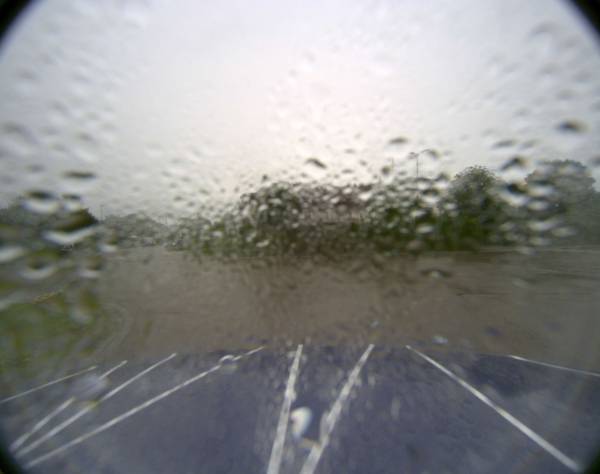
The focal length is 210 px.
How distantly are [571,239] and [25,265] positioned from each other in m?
48.4

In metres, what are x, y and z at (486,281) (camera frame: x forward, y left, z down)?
(7.25, -6.38, 1.46)

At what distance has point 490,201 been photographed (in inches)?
834

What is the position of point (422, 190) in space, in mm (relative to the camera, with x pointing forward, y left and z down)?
(69025, -39854, -16007)

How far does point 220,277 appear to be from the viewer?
31.4 feet

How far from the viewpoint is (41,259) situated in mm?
20029

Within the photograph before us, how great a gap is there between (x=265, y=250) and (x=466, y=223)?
57.4ft

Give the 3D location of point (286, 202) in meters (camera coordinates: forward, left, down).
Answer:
(22.17, 1.50, -3.91)

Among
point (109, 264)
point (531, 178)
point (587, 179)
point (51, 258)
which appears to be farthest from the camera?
point (531, 178)

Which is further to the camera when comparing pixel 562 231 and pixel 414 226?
pixel 562 231

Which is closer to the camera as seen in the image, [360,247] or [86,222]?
[360,247]

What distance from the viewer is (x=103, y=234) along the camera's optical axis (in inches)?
1697

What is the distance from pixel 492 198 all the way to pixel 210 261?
27507mm

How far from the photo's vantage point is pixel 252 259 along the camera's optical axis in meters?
18.3

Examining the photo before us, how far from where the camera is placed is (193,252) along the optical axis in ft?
74.8

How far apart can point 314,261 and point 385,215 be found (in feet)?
28.2

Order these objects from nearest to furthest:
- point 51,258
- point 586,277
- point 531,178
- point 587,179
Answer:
point 586,277 < point 51,258 < point 587,179 < point 531,178

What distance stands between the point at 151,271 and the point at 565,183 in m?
45.8

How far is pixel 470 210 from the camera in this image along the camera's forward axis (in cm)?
2283

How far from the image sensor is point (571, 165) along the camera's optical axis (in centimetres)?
2760

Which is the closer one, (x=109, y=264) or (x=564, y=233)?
(x=109, y=264)

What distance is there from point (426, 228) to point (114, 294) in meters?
20.3

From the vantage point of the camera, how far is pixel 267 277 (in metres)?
9.04
